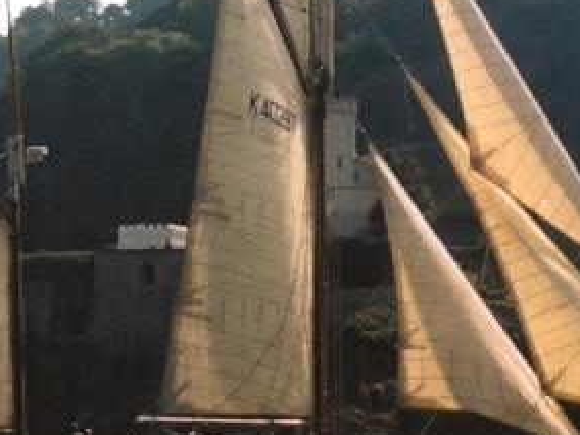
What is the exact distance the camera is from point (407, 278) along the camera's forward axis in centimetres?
6788

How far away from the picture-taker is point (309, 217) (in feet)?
234

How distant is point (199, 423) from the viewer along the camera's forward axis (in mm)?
71621

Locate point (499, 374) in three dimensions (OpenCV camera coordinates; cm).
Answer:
(468, 352, 6696)

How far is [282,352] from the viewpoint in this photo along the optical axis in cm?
7019

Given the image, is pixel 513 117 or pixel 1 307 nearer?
pixel 513 117

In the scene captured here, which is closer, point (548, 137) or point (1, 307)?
point (548, 137)

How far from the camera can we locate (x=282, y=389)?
7027cm

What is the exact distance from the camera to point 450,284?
67561mm

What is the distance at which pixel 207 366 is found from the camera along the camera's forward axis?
69781 millimetres

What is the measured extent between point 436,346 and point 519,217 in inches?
146

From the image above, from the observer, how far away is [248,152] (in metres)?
69.8

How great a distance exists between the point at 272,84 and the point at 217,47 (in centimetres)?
158

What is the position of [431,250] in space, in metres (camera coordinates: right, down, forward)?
(3.23, 0.74, 68.05)

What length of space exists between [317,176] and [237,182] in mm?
2349

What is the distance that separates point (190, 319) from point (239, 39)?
6627mm

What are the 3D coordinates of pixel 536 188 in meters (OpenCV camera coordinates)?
(5.37, -0.62, 65.19)

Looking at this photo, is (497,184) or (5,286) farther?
(5,286)

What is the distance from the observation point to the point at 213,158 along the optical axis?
69761mm

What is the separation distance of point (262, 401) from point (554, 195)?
9479mm

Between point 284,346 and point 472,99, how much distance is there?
8.47m
